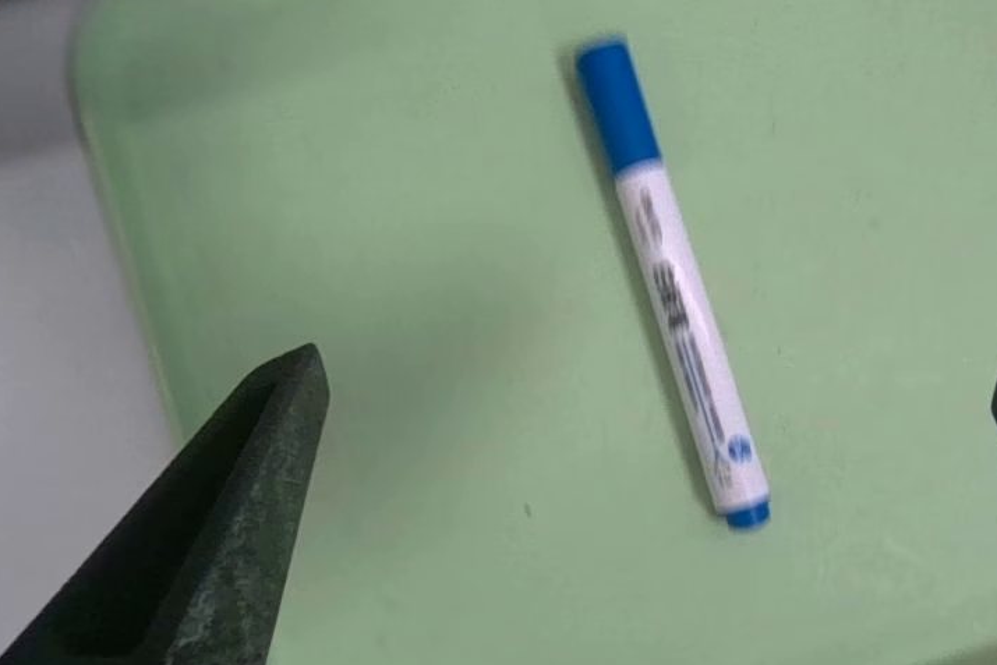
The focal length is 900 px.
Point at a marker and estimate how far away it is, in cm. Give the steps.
Position in the image: (672, 280)
Opposite edges: (596, 43), (750, 528)
Size in pixels = √((750 - 596)² + (528 - 43)²) = 509 px
Actual size ≈ 15.6 cm
Distance = focal length × actual size / size in pixels = 900 × 15.6 / 509 = 27.6 cm
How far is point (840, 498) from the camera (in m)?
0.287
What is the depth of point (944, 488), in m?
0.289
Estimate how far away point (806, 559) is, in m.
0.285
